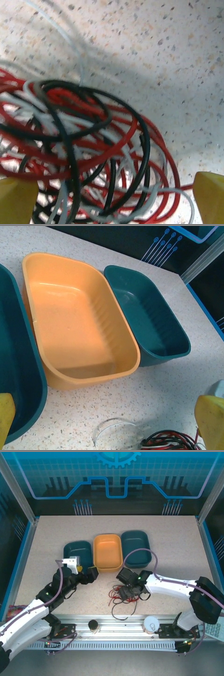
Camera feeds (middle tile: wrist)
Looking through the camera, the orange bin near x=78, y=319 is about 355 mm away.
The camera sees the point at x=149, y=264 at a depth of 732 mm.
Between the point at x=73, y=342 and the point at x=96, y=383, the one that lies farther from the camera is the point at x=73, y=342.
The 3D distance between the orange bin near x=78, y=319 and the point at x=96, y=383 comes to 153 mm.
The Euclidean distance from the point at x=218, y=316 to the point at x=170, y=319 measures 446 mm.
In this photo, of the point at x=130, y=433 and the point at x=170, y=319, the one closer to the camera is the point at x=130, y=433.
